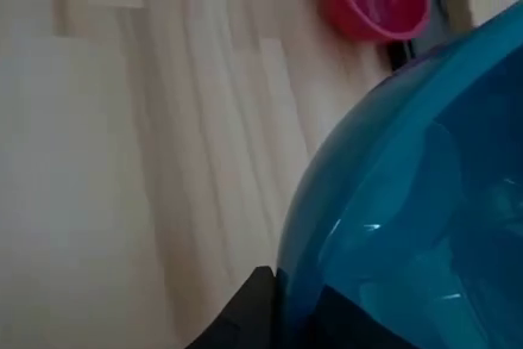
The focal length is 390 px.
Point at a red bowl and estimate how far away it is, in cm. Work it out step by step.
Location: (404, 22)
Edge pixels: (328, 20), (427, 20)
Span in the image = 427 - 328 = 99 px
Actual span ~ 9.2 cm
Depth = focal length * actual span / span in the image = 390 * 9.2 / 99 = 36.2 cm
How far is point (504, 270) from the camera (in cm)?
14.3
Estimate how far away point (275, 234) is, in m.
0.308
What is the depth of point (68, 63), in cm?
25.7
